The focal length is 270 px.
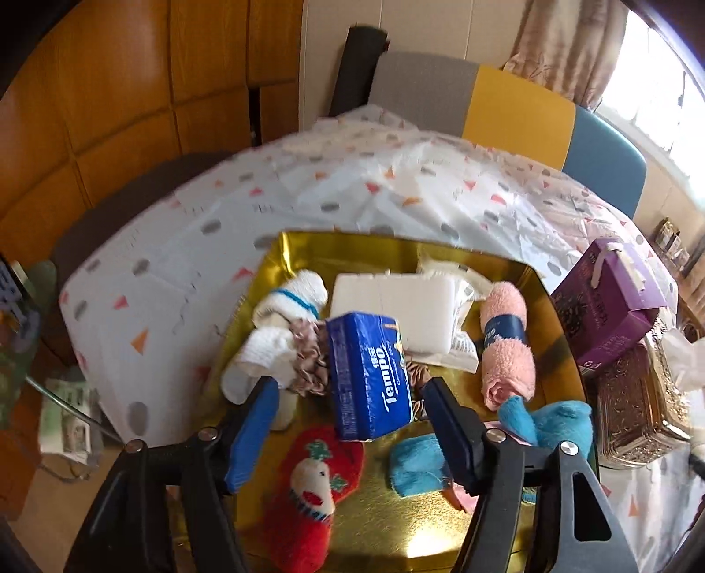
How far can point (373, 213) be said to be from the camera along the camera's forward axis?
358 millimetres

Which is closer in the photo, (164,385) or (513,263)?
(164,385)

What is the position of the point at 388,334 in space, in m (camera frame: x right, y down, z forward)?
(0.024, 0.016, 0.164)

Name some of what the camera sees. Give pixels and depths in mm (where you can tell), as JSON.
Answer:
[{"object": "ornate metal box", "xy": [635, 410]}, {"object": "brown scrunchie", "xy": [311, 357], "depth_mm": 164}, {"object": "white foam block", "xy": [397, 304], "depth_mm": 200}, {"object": "purple box", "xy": [608, 309]}, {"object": "blue tissue pack", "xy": [370, 375], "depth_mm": 141}, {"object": "red plush toy", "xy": [313, 489], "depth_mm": 119}]

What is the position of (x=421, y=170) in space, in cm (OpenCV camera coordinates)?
(13.2, -25.2, 43.9)

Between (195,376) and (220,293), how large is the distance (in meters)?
0.10

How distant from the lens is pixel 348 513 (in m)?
0.14

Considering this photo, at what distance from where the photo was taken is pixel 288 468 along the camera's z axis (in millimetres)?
134

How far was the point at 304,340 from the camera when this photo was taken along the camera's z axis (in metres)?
0.17

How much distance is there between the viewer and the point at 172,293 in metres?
0.26

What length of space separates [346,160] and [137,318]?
431 mm

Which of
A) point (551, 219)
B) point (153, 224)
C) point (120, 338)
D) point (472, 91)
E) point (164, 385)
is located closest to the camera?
point (164, 385)

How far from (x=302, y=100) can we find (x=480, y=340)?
1.48 m

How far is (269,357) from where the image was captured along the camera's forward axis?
0.16 meters

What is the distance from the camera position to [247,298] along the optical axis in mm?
198

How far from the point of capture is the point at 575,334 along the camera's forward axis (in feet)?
0.66

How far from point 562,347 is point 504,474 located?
201mm

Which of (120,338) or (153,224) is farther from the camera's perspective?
(153,224)
